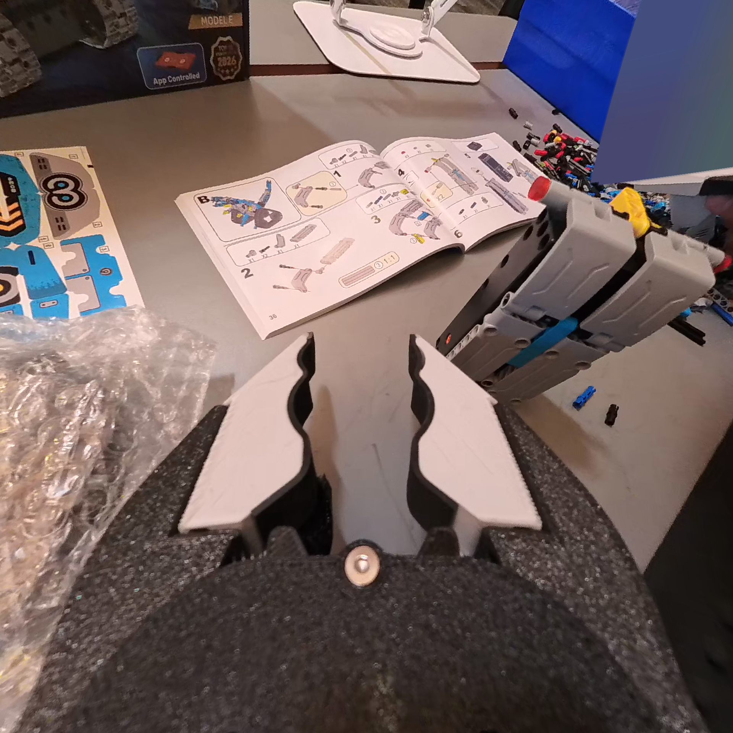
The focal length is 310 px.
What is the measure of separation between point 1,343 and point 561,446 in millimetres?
279

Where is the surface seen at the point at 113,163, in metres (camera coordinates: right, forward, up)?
(-0.175, 0.213, 0.140)

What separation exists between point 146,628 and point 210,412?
0.171ft

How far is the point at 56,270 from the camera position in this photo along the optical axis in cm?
17.1

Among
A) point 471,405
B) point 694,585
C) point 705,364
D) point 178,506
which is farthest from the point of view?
point 705,364

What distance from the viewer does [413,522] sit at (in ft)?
0.511

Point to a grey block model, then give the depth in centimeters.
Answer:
[575,285], 11.5 centimeters

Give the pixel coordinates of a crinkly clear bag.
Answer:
(79, 416)

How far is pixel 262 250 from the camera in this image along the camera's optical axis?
206mm

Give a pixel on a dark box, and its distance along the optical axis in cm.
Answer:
(119, 39), 21.7 cm

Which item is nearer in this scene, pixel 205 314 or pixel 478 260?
pixel 205 314

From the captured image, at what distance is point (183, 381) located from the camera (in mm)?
136

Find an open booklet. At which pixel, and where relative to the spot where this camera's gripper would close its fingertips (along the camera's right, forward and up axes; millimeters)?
(357,222), offset (-7, 73, 91)

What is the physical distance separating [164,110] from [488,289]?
298 mm

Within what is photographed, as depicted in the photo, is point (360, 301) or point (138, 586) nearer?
point (138, 586)

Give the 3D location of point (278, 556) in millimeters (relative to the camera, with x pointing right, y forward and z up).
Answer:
(-16, 56, -34)

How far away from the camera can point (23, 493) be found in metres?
0.089

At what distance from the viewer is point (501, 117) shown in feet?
1.290

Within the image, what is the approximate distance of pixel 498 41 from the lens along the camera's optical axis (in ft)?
1.701

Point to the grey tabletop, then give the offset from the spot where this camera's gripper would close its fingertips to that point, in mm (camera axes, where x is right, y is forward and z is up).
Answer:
[178,131], offset (-148, 90, 171)

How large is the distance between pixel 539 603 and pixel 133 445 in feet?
0.411

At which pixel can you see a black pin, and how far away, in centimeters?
[612,414], 21.1 centimeters

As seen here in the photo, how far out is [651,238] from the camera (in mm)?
109
